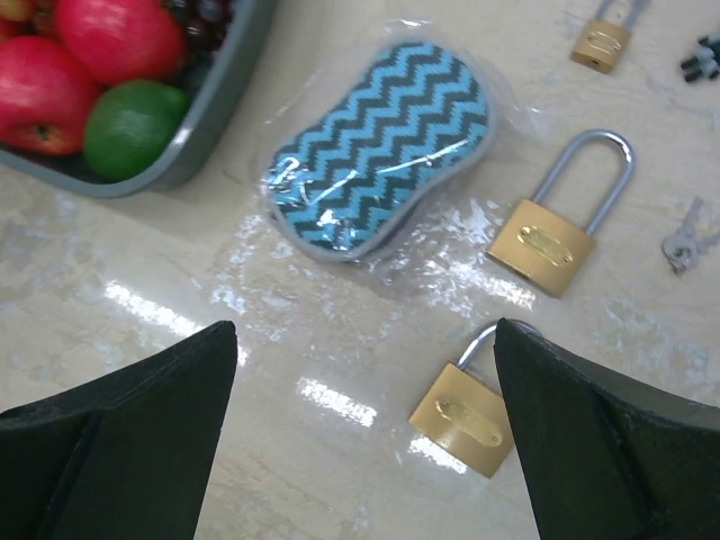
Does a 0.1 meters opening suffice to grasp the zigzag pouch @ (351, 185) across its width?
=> Yes
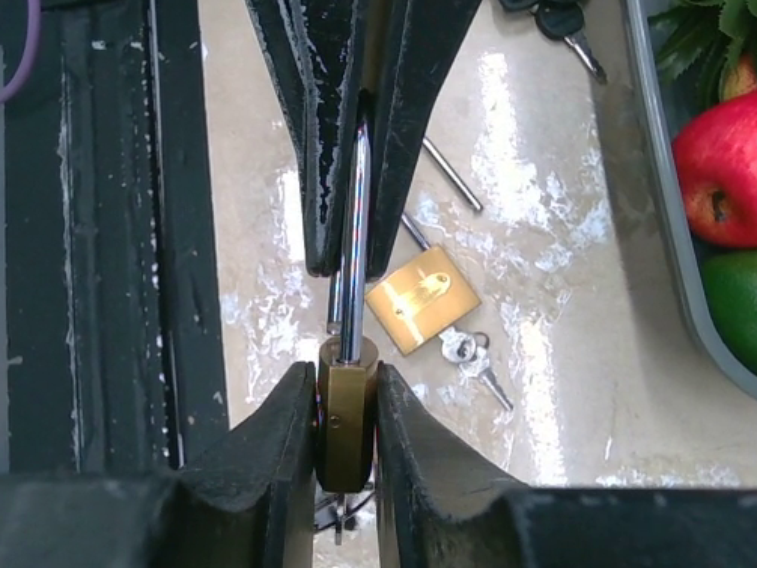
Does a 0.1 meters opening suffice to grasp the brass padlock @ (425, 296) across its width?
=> Yes
